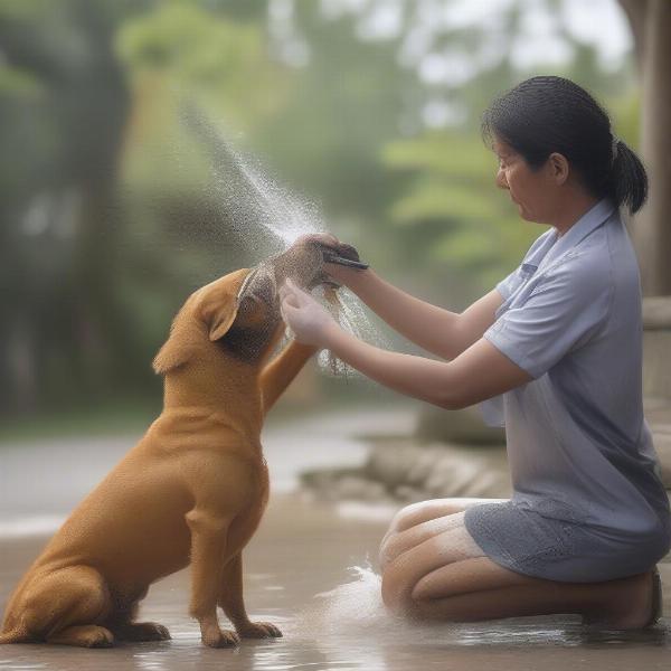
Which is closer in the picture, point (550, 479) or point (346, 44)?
point (550, 479)

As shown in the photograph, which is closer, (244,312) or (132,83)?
(244,312)

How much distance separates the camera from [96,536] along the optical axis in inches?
206

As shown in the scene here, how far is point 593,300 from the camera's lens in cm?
544

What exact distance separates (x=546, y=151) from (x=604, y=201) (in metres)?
0.24

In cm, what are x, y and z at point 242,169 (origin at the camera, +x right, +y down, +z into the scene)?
(-19, -34, 559)

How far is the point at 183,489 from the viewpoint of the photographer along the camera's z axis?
519 cm

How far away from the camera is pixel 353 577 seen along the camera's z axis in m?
7.27

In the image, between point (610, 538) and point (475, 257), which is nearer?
point (610, 538)

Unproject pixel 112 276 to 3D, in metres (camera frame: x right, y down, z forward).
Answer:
(-2.52, -0.66, 30.84)

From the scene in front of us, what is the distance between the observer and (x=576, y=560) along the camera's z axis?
18.2 feet

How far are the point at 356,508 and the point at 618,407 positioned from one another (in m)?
6.71

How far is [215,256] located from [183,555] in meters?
0.73

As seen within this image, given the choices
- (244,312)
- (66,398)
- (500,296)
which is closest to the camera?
(244,312)

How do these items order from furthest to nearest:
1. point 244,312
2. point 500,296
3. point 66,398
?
1. point 66,398
2. point 500,296
3. point 244,312

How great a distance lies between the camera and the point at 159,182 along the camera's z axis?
220 inches

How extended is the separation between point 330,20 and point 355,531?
82.0ft

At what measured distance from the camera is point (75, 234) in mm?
31500

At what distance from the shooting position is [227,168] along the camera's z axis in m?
5.61

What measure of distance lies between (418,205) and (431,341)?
21.1 metres

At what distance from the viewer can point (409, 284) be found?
33.8 metres

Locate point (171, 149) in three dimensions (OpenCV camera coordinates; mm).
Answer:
(-335, -381, 5582)

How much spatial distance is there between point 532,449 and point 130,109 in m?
26.9
